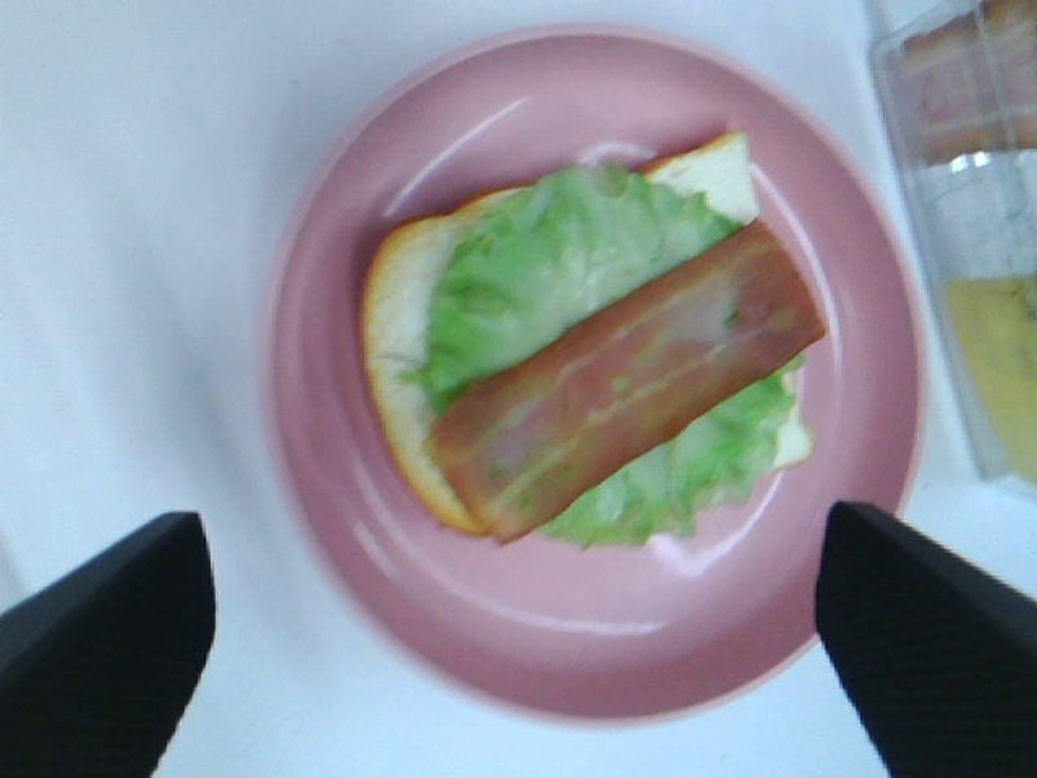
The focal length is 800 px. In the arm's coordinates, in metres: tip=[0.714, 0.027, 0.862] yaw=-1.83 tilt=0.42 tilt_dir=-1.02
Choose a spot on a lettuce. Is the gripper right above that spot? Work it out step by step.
Lettuce: at (577, 239)
Going straight down, the gripper lands at: (395, 441)
Offset right in the image ≈ 0.049 m
Offset up in the image ≈ 0.057 m
Image right, in the arm's axes = (cos(yaw), sin(yaw)) = (cos(-1.83), sin(-1.83)) = (-0.256, -0.967)
Image up, in the arm's axes = (-sin(yaw), cos(yaw)) = (0.967, -0.256)
Move = offset right * image right + offset up * image up = 0.049 * (-0.256, -0.967) + 0.057 * (0.967, -0.256) = (0.043, -0.062) m
Target = tip + move = (0.714, 0.027) + (0.043, -0.062) = (0.757, -0.035) m
Length of the move = sqrt(0.043^2 + (-0.062)^2) = 0.075 m
Lined up (within 0.02 m)? 0.075 >= 0.02, so no
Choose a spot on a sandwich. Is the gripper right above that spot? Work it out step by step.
Sandwich: at (588, 336)
Going straight down, the gripper lands at: (395, 441)
Offset right in the image ≈ 0.052 m
Offset up in the image ≈ 0.030 m
Image right, in the arm's axes = (cos(yaw), sin(yaw)) = (cos(-1.83), sin(-1.83)) = (-0.256, -0.967)
Image up, in the arm's axes = (-sin(yaw), cos(yaw)) = (0.967, -0.256)
Move = offset right * image right + offset up * image up = 0.052 * (-0.256, -0.967) + 0.030 * (0.967, -0.256) = (0.016, -0.058) m
Target = tip + move = (0.714, 0.027) + (0.016, -0.058) = (0.730, -0.031) m
Length of the move = sqrt(0.016^2 + (-0.058)^2) = 0.060 m
Lined up (within 0.02 m)? 0.060 >= 0.02, so no
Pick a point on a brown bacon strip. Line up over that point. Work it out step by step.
Brown bacon strip: at (541, 430)
Going straight down, the gripper lands at: (395, 441)
Offset right in the image ≈ 0.037 m
Offset up in the image ≈ 0.005 m
Image right, in the arm's axes = (cos(yaw), sin(yaw)) = (cos(-1.83), sin(-1.83)) = (-0.256, -0.967)
Image up, in the arm's axes = (-sin(yaw), cos(yaw)) = (0.967, -0.256)
Move = offset right * image right + offset up * image up = 0.037 * (-0.256, -0.967) + 0.005 * (0.967, -0.256) = (-0.005, -0.037) m
Target = tip + move = (0.714, 0.027) + (-0.005, -0.037) = (0.709, -0.010) m
Length of the move = sqrt((-0.005)^2 + (-0.037)^2) = 0.037 m
Lined up to begin with (within 0.02 m)? 0.037 >= 0.02, so no
